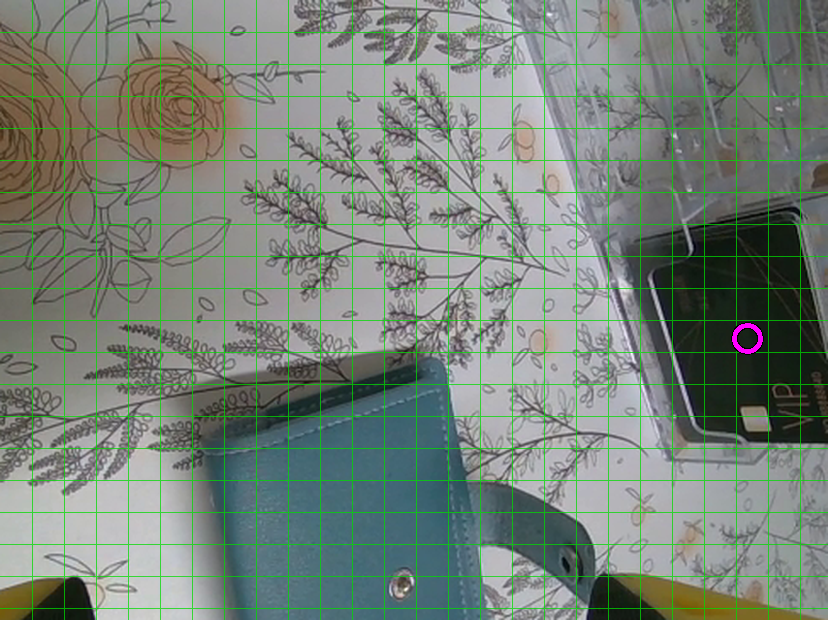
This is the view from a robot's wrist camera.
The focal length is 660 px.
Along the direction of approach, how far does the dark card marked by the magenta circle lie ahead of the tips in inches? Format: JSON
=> {"estimate_in": 5.7}
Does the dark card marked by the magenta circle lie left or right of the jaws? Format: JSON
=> {"estimate": "right"}
